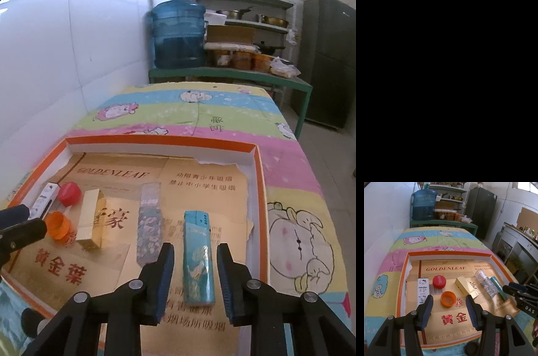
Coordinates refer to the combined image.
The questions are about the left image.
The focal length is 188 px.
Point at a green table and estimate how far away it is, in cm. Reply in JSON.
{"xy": [230, 75], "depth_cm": 72.2}
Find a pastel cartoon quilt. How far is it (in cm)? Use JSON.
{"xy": [199, 113], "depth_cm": 35.2}
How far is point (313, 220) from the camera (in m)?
0.178
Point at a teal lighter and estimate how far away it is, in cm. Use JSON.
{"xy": [198, 256], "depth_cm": 14.1}
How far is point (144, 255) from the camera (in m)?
0.134
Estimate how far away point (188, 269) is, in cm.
13.4
